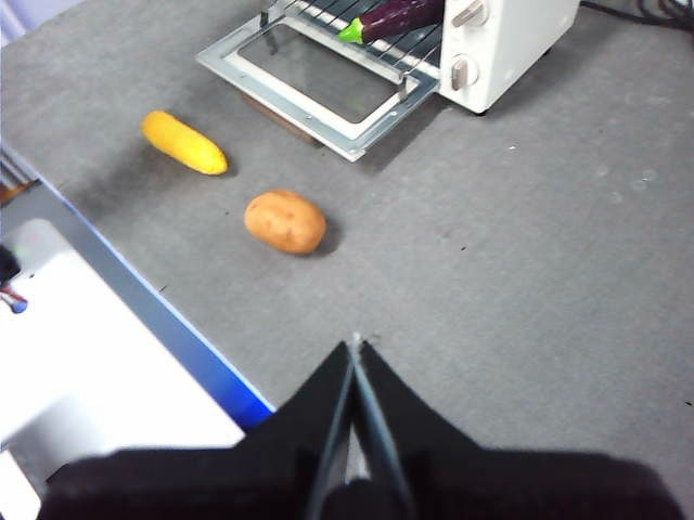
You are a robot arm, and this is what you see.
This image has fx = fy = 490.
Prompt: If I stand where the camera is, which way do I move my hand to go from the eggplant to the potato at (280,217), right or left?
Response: left

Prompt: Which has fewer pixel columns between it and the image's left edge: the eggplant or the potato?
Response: the potato

